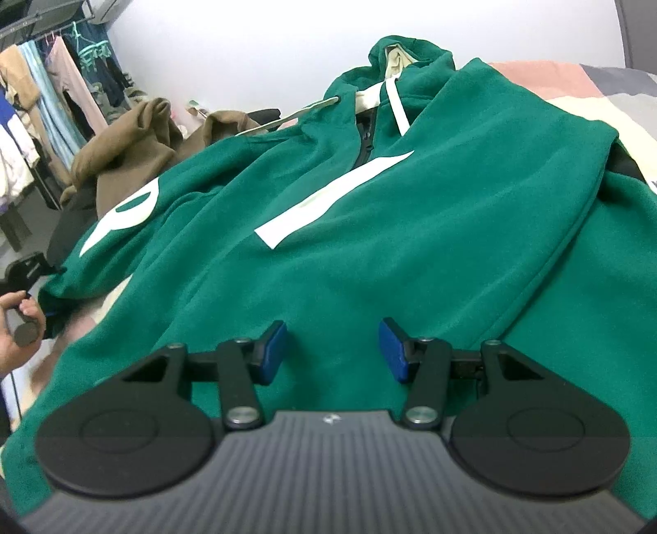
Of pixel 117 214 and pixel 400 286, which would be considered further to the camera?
pixel 117 214

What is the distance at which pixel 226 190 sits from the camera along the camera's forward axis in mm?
321

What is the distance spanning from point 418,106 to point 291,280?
0.27m

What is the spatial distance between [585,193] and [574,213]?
2.0 cm

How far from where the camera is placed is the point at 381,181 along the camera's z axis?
231 millimetres

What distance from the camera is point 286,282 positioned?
7.52 inches

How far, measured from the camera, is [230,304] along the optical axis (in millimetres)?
199

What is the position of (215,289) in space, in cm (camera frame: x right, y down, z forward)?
(-8.4, 2.6, 20.7)

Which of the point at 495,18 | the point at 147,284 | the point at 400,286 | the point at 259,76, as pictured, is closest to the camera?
the point at 400,286

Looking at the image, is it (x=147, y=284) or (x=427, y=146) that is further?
(x=427, y=146)

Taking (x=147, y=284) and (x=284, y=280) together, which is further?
(x=147, y=284)

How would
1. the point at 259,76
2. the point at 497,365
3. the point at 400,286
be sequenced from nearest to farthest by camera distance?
1. the point at 497,365
2. the point at 400,286
3. the point at 259,76

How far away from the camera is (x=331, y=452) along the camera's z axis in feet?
0.15

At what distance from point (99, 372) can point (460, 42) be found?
160.9 cm

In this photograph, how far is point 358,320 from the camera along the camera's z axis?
162 mm

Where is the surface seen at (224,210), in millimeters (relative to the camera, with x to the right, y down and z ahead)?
(-114, -45, 304)

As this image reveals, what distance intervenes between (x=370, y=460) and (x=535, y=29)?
1640 millimetres

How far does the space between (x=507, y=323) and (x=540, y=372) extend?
6.0 cm

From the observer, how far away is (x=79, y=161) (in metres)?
0.48

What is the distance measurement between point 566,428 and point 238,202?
327 mm

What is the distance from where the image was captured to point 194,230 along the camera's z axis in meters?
0.28

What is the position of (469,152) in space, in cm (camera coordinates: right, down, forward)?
(10.9, -8.1, 21.7)

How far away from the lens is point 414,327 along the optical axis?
0.15 metres
